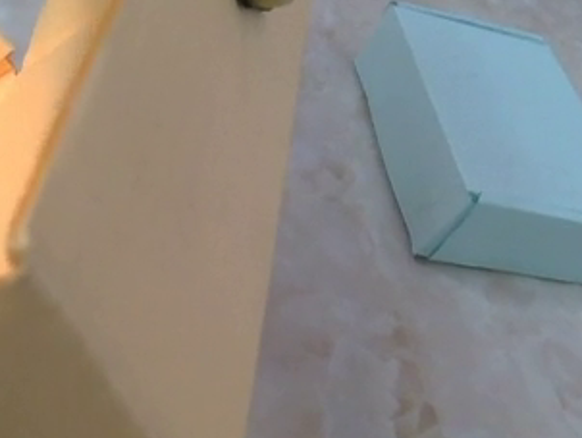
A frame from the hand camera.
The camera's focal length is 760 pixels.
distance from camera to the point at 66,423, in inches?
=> 1.7 in.
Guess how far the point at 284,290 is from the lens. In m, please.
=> 0.310 m.
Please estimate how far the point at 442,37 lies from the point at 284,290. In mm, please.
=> 180 mm.
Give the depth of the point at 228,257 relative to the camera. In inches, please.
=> 2.7 in.
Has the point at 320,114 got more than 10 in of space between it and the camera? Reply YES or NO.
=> YES.
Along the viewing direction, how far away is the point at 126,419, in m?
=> 0.046 m.
